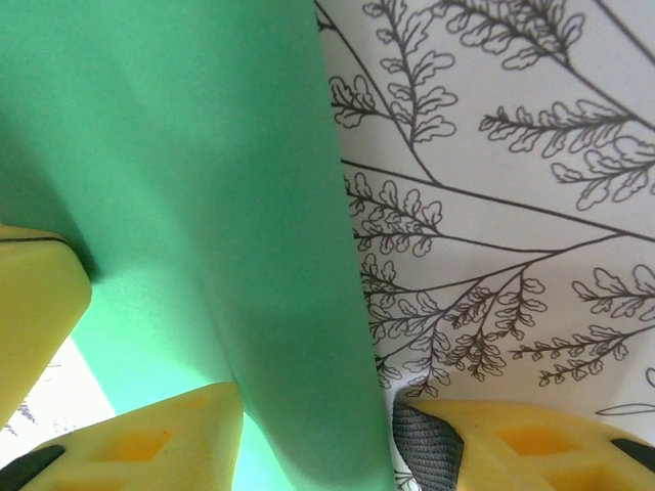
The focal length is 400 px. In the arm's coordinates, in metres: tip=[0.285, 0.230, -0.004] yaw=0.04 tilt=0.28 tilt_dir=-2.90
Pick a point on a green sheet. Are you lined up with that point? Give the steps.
Green sheet: at (206, 153)
Going straight down, the gripper lands at: (335, 397)
Gap right in the image ≈ -0.019 m
Gap up in the image ≈ 0.059 m
Image right, in the arm's axes = (cos(yaw), sin(yaw)) = (cos(0.04), sin(0.04)) = (0.999, 0.040)
Image up, in the arm's axes = (-sin(yaw), cos(yaw)) = (-0.040, 0.999)
Move = gap right · image right + gap up · image up = -0.019 · (0.999, 0.040) + 0.059 · (-0.040, 0.999) = (-0.021, 0.058) m
Goal = tip + move = (0.285, 0.230) + (-0.021, 0.058) = (0.264, 0.288) m
Distance to move = √((-0.021)² + 0.058²) = 0.062 m
Lined up (within 0.02 m)? 0.062 ≥ 0.02, so no
